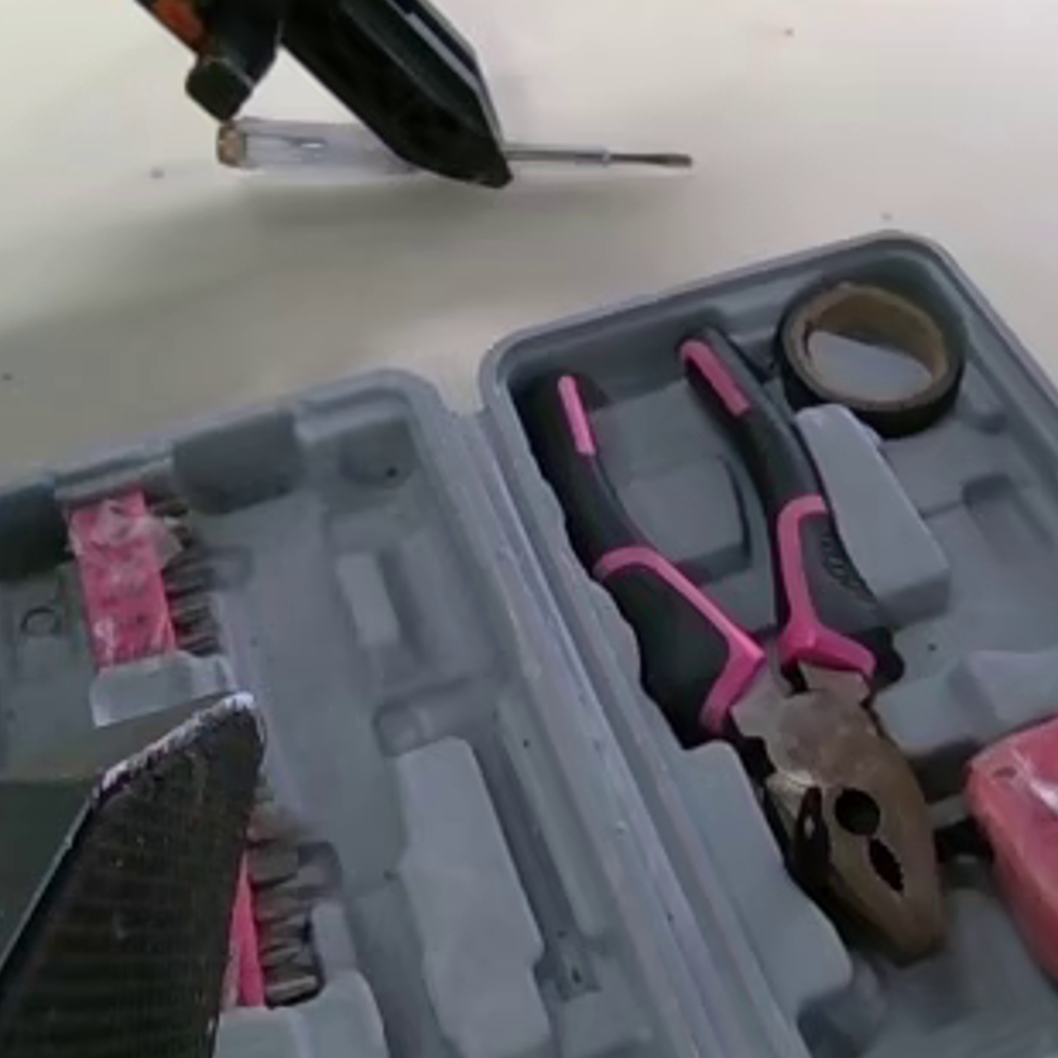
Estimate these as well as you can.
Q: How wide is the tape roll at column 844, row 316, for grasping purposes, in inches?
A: 1.7 inches
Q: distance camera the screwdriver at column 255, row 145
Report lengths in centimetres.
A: 37.4 centimetres
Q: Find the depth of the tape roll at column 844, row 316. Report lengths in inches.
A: 12.9 inches
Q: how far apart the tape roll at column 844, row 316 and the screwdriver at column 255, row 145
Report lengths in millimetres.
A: 175 millimetres
